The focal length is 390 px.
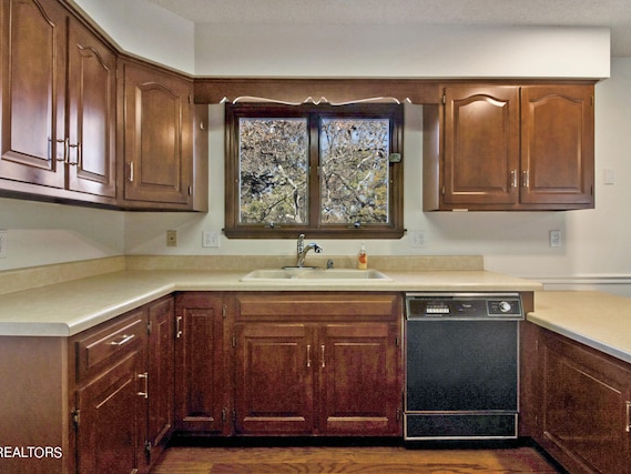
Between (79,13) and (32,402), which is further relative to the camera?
(79,13)

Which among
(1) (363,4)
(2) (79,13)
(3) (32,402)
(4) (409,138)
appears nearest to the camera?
(3) (32,402)

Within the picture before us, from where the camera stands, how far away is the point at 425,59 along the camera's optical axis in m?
2.28

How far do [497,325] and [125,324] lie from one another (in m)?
1.77

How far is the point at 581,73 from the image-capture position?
2277 mm

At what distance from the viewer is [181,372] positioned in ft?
6.67

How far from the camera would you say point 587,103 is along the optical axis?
2296 mm

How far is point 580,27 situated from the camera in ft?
7.49

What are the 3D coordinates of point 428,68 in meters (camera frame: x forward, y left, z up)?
(2.28, -0.66, 0.99)

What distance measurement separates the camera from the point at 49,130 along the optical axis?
145cm

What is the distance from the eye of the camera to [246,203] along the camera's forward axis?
8.75 ft

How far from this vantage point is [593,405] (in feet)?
5.17

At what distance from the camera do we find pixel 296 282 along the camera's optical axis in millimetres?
2032

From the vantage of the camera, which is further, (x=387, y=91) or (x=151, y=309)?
(x=387, y=91)

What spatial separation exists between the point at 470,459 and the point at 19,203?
2.50 m

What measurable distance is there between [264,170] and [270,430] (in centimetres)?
160

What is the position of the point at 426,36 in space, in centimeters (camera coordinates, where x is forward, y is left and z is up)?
(229, -65, 118)

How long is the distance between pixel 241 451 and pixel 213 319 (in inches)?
28.4

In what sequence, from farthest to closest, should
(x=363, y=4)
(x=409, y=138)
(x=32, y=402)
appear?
(x=409, y=138), (x=363, y=4), (x=32, y=402)

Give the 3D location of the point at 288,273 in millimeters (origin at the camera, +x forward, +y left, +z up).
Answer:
(2487, 170, -233)

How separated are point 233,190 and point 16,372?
1647mm

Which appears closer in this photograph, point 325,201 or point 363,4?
point 363,4

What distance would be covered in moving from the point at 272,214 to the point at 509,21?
6.04 feet
